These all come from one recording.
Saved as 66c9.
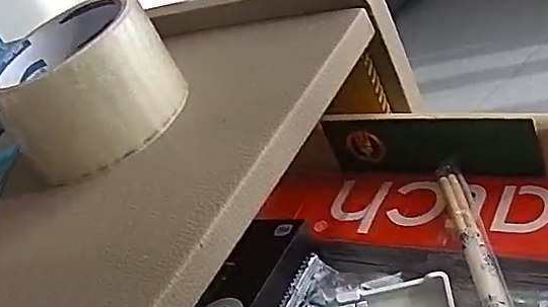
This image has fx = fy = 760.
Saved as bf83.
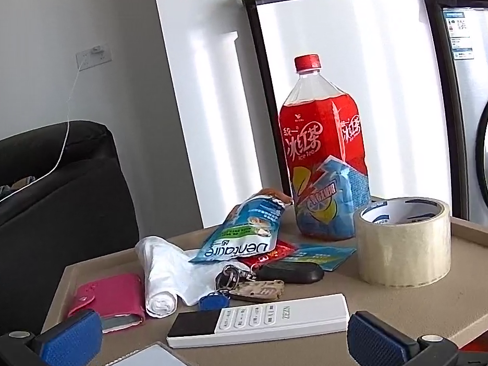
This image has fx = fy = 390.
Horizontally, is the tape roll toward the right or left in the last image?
Right
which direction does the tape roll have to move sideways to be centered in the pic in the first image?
Right
